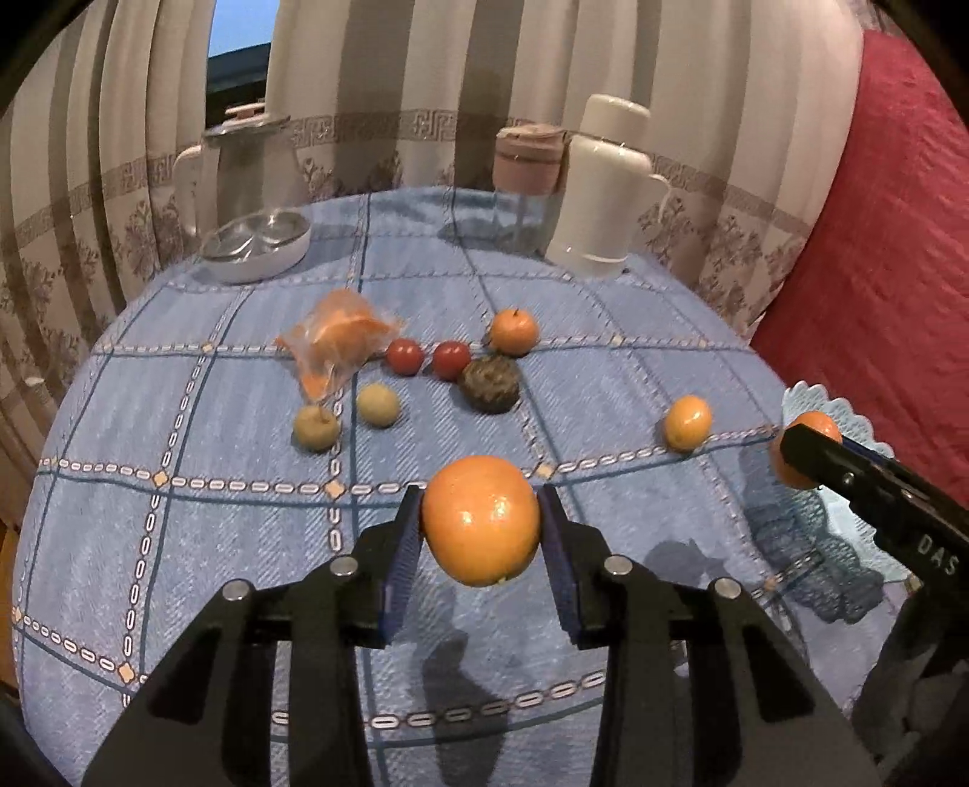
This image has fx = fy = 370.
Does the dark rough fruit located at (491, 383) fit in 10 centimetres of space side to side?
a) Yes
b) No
a) Yes
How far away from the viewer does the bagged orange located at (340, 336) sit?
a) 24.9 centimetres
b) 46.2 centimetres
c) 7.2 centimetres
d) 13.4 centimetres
a) 24.9 centimetres
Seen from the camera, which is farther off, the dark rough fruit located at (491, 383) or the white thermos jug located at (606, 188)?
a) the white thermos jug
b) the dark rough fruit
a) the white thermos jug
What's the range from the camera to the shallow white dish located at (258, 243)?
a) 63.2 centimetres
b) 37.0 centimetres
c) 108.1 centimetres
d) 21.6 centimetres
b) 37.0 centimetres
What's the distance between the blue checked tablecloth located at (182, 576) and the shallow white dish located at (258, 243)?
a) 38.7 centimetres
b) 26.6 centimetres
a) 38.7 centimetres
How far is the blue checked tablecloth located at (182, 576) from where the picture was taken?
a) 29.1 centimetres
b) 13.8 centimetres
b) 13.8 centimetres
